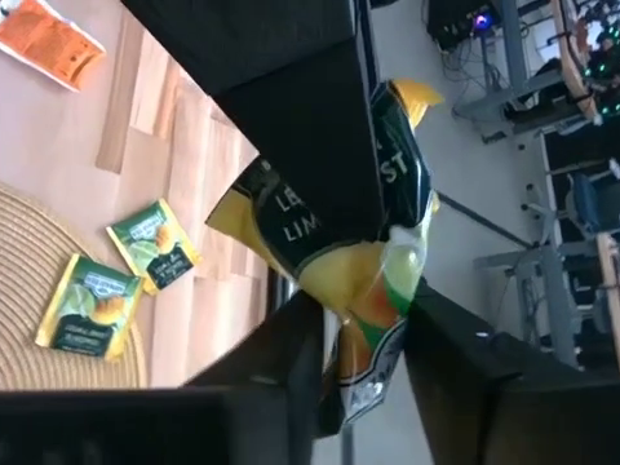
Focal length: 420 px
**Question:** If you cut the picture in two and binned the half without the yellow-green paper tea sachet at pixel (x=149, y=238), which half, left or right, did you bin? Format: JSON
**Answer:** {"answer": "right"}

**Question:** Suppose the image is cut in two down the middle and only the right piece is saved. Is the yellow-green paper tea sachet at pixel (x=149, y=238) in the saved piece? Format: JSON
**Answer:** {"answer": "no"}

